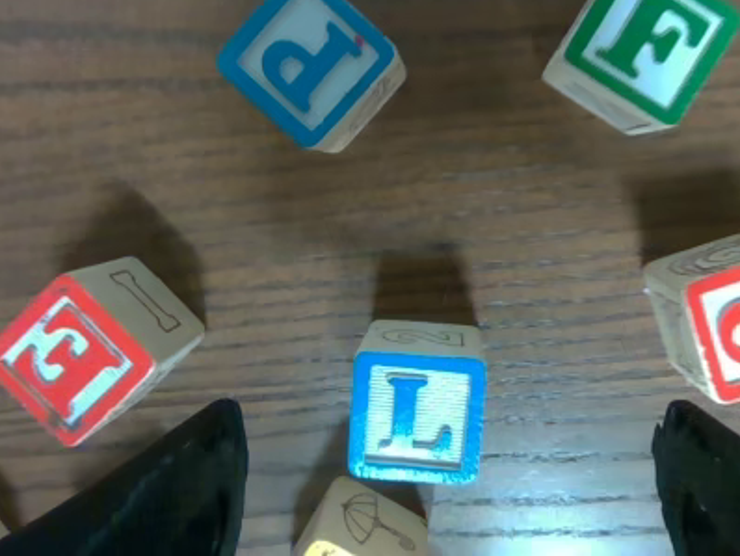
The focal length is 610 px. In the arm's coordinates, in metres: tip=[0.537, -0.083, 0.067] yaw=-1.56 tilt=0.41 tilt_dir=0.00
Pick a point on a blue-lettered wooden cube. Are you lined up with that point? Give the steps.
Blue-lettered wooden cube: pixel (313, 64)
Where the gripper would land: (441, 363)
Gap right in the picture ~ -0.028 m
Gap up in the picture ~ 0.066 m
Picture right, in the arm's axes = (cos(yaw), sin(yaw)) = (cos(-1.56), sin(-1.56)) = (0.011, -1.000)
Picture up, in the arm's axes = (-sin(yaw), cos(yaw)) = (1.000, 0.011)
Move = gap right * picture right + gap up * picture up = -0.028 * (0.011, -1.000) + 0.066 * (1.000, 0.011) = (0.066, 0.029) m
New position = tip + move = (0.537, -0.083) + (0.066, 0.029) = (0.603, -0.054) m
Distance to move = sqrt(0.066**2 + 0.029**2) = 0.072 m
Lined up (within 0.02 m)? 0.072 >= 0.02, so no
